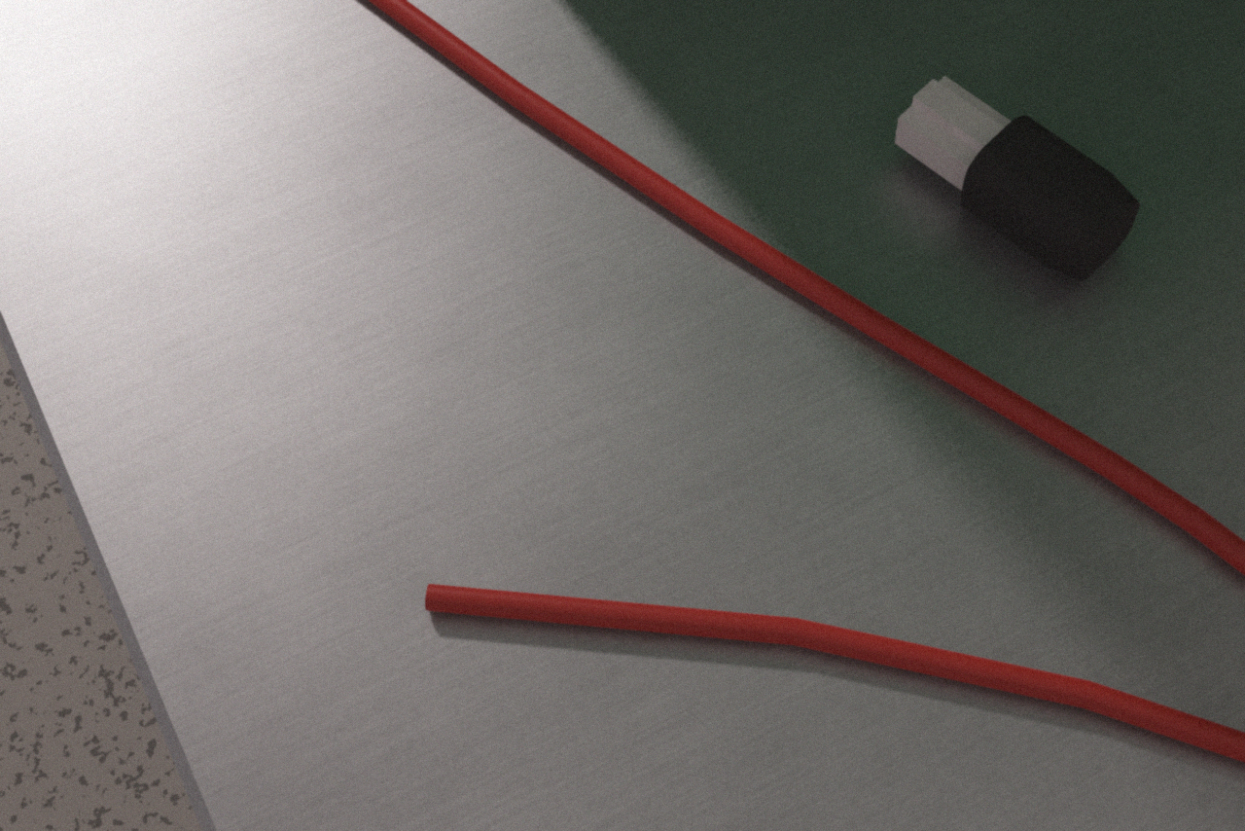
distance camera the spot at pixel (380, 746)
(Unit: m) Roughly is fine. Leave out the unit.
0.26

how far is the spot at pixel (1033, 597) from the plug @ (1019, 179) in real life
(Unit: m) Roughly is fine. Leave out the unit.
0.07

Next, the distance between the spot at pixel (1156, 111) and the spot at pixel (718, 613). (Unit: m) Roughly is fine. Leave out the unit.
0.12

